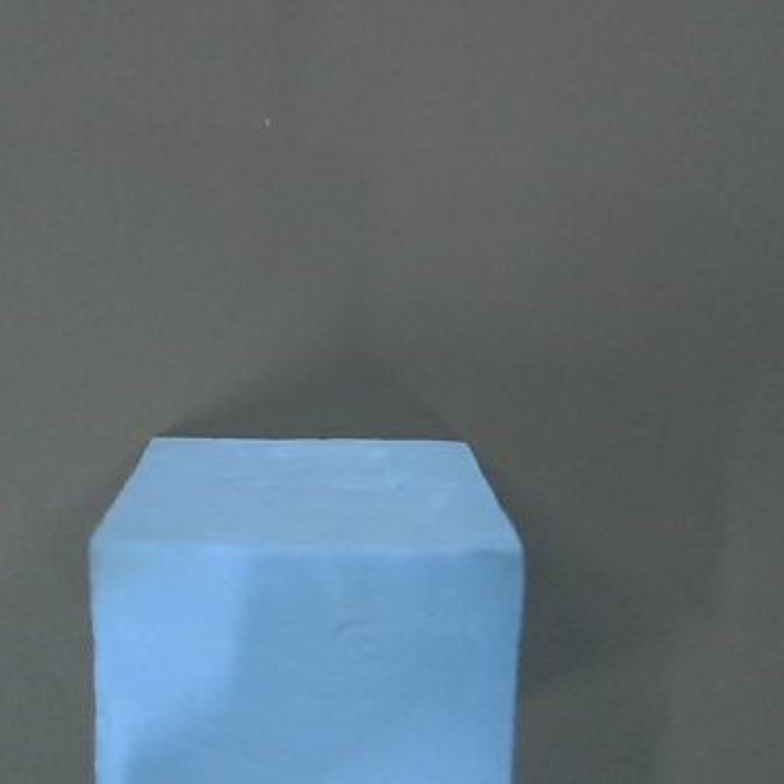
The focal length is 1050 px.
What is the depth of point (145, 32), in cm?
19.8
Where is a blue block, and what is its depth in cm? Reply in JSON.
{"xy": [308, 597], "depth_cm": 13.6}
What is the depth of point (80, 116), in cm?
20.0
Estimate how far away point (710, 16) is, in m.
0.195
